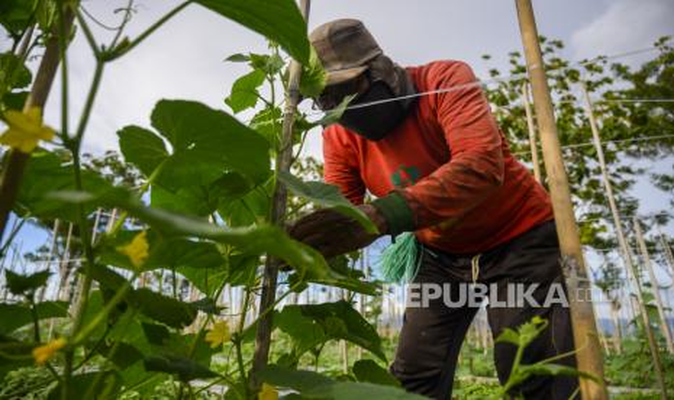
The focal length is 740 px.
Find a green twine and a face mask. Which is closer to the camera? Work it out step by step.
Green twine: pixel (400, 260), depth ≈ 183.7 cm
Face mask: pixel (376, 113), depth ≈ 162.8 cm
Comparison: 162.8 < 183.7
Answer: face mask
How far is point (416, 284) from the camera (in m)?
1.84
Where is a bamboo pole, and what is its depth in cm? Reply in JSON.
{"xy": [622, 234], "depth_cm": 401.1}
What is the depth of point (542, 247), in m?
1.65
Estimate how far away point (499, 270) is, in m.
1.67
